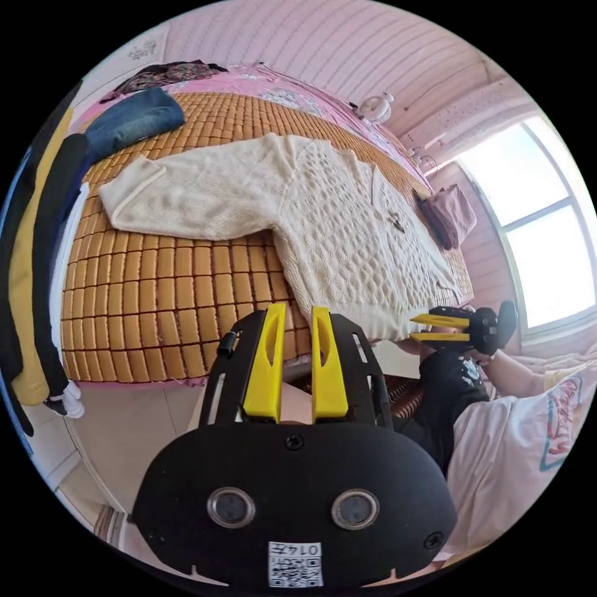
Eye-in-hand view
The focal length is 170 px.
[request] depth of pixel x=159, y=234
A: 0.17 m B: 0.36 m
[reply] A
[request] Tell me the distance between the camera and pixel x=387, y=175.
A: 0.53 m B: 0.37 m
[reply] A
[request] Please report the distance between the lens and pixel x=267, y=267.
A: 1.00 m B: 0.23 m C: 0.48 m D: 0.11 m
[reply] B
[request] what is distance of pixel x=428, y=387 to the camera
A: 0.80 m B: 0.37 m
[reply] B
[request] How far from the camera would you say pixel x=189, y=231 is?
A: 0.37 m B: 0.18 m
[reply] B
[request] Pixel x=416, y=205 vs pixel x=232, y=288: is the first one nearer the camera?
A: No B: Yes
[reply] A
[request] I'm wondering how far pixel x=267, y=267 is from pixel x=428, y=387.
A: 0.98 m B: 1.96 m C: 0.25 m D: 0.49 m
[reply] D
